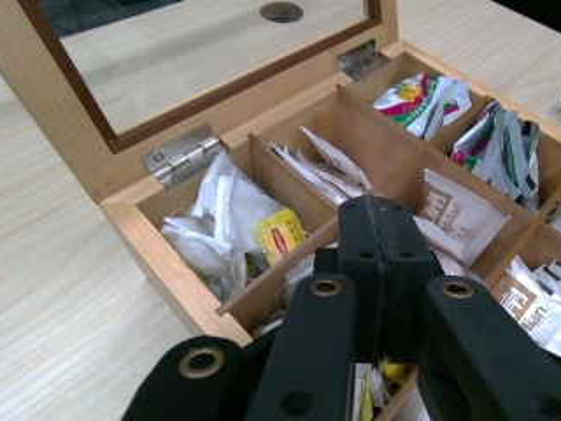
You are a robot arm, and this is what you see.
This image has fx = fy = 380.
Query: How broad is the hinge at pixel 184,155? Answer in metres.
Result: 0.020 metres
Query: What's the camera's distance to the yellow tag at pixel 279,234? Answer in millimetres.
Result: 188 millimetres
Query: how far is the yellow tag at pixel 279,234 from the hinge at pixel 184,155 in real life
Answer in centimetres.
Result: 6.4 centimetres
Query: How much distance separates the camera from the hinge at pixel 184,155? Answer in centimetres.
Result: 19.5 centimetres
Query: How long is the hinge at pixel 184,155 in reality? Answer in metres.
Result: 0.037 metres
